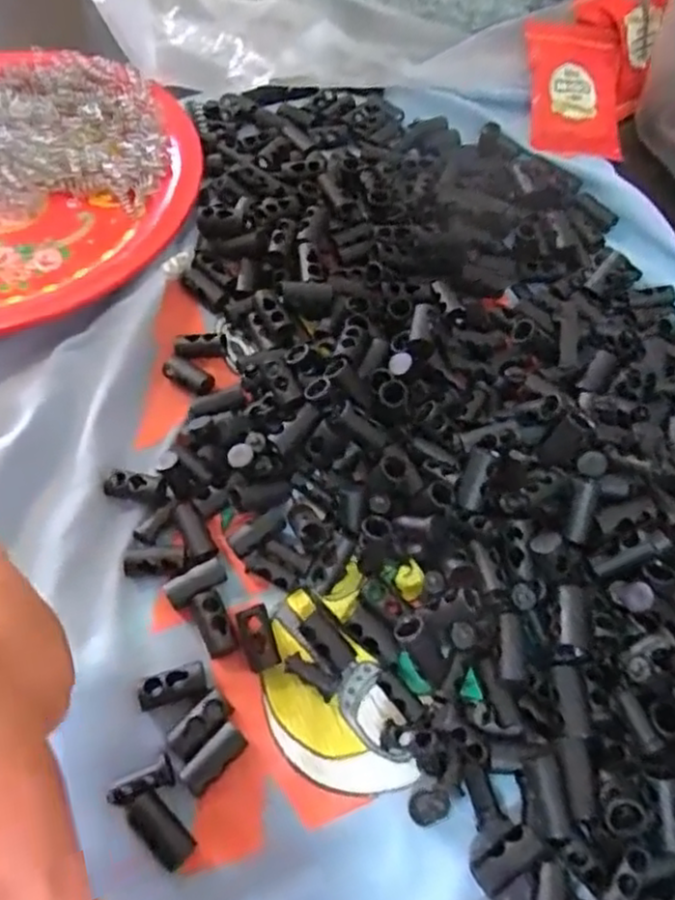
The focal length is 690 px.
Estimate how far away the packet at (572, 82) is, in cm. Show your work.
Edges: (570, 22), (574, 156)
Physical span: about 6.2 cm
Span in the image = sqrt((574 - 570)^2 + (156 - 22)^2) = 134 px
Distance = focal length * physical span / span in the image = 690 * 6.2 / 134 = 31.9 cm
